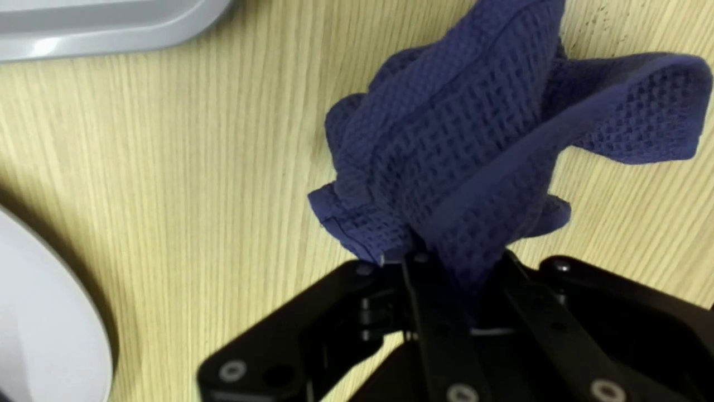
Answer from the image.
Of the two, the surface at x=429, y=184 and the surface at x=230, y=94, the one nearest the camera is the surface at x=429, y=184.
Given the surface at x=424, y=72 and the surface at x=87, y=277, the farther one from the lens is the surface at x=87, y=277.
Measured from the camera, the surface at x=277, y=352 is 88 millimeters away.
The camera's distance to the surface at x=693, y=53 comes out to 205 millimeters.
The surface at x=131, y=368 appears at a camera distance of 286 millimeters.
